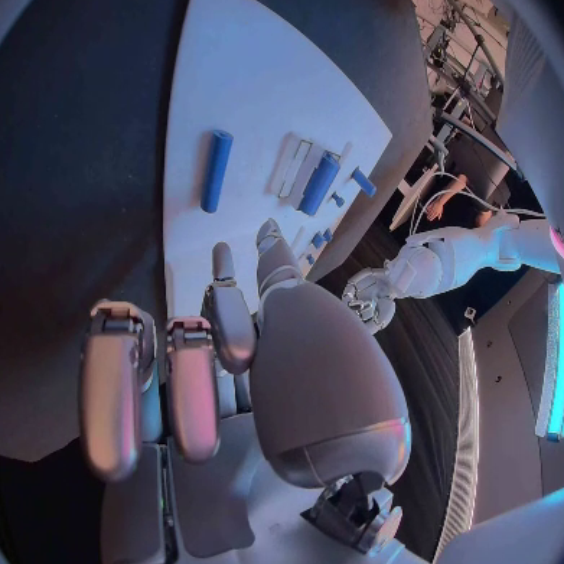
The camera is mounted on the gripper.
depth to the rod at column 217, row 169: 11.8 centimeters
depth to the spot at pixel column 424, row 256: 34.1 centimeters
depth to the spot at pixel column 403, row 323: 148.7 centimeters
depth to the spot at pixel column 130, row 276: 13.7 centimeters
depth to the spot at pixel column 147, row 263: 14.5 centimeters
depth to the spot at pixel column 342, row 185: 30.3 centimeters
